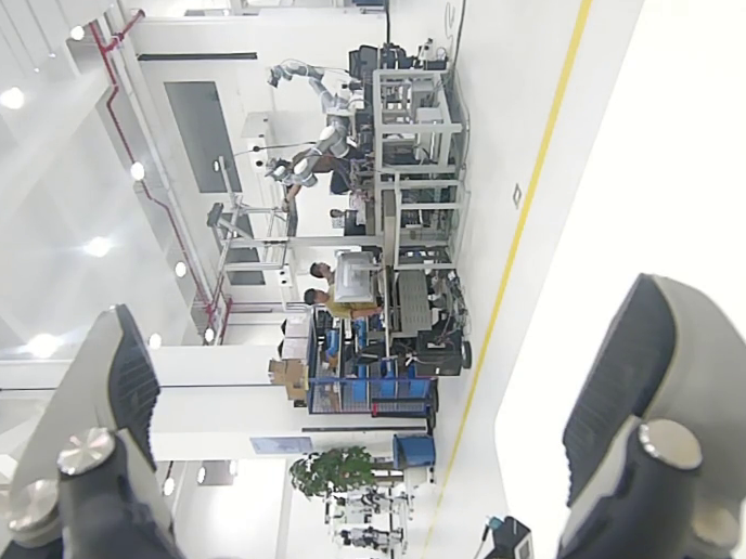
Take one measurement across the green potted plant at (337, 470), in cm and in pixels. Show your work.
Actual span ≈ 108.1 cm
Endpoints: (291, 480), (371, 464)
Apparent span = sqrt((371 - 291)^2 + (480 - 464)^2) = 82 px
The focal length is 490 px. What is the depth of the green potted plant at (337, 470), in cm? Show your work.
Depth = focal length * actual span / apparent span = 490 * 108.1 / 82 = 646.0 cm
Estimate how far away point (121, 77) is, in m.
5.954
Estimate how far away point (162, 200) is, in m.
6.837
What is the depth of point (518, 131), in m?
2.916
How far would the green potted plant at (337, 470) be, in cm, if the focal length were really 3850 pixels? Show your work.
Depth = focal length * actual span / apparent span = 3850 * 108.1 / 82 = 5075.4 cm
